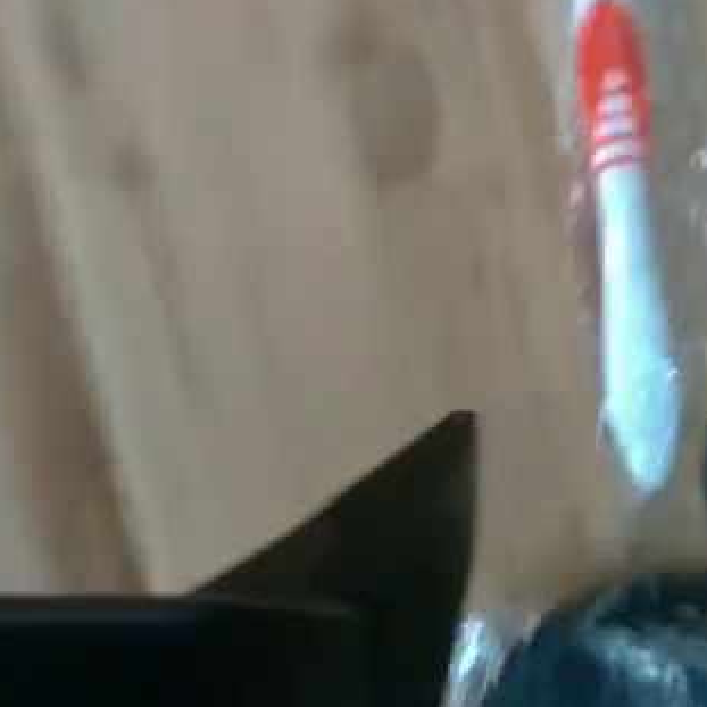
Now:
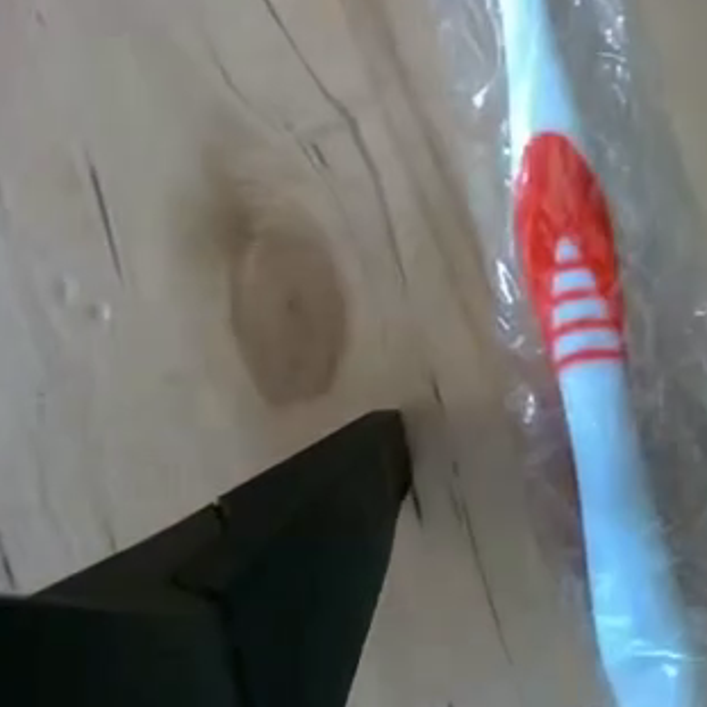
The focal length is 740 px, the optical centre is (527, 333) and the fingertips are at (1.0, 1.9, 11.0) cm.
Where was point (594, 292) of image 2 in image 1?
[629, 114]
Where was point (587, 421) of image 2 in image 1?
[615, 210]
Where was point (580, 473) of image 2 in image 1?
[605, 252]
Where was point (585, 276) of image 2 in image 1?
[623, 101]
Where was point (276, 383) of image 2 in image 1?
[380, 165]
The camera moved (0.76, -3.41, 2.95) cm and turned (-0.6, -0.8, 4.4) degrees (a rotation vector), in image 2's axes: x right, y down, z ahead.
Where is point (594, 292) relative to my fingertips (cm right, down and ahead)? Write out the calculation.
In image 1: (629, 114)
Lens distortion: small
Corrected for the turn = (629, 114) rotated by (0.6, 0.8, -4.4) degrees = (622, 98)
Disparity in y = 98 - 292 = -194 px
Pixels from centre = 98 - 333 = -235 px
Depth = (focal length * move down - pixels from centre * move ahead) / disparity = (740 * (-3.41) - (-235) * 2.95) / (-194) = (-2523.4 - (-693.25)) / (-194) = -1830.15 / (-194) = 9.4 cm
Right of the camera = (x - centre x) * depth / focal length = (594 - 527) * 9.4 / 740 = 0.9 cm
Down from the camera = (y - centre y) * depth / focal length = (292 - 333) * 9.4 / 740 = -0.5 cm
Offset = (right, down, depth) - fingertips = (0.9, -0.5, 9.4) - (1.0, 1.9, 11.0) = (-0.1, -2.4, -1.6) cm
Between the fingers? no
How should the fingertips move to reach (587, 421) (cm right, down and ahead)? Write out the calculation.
In image 1: (615, 210)
Lens distortion: small
Corrected for the turn = (615, 210) rotated by (0.6, 0.8, -4.4) degrees = (616, 195)
Disparity in y = 195 - 421 = -226 px
Pixels from centre = 195 - 333 = -138 px
Depth = (focal length * move down - pixels from centre * move ahead) / disparity = (740 * (-3.41) - (-138) * 2.95) / (-226) = (-2523.4 - (-407.1)) / (-226) = -2116.3 / (-226) = 9.4 cm
Right of the camera = (x - centre x) * depth / focal length = (587 - 527) * 9.4 / 740 = 0.8 cm
Down from the camera = (y - centre y) * depth / focal length = (421 - 333) * 9.4 / 740 = 1.1 cm
Offset = (right, down, depth) - fingertips = (0.8, 1.1, 9.4) - (1.0, 1.9, 11.0) = (-0.2, -0.8, -1.6) cm
Between the fingers? maybe
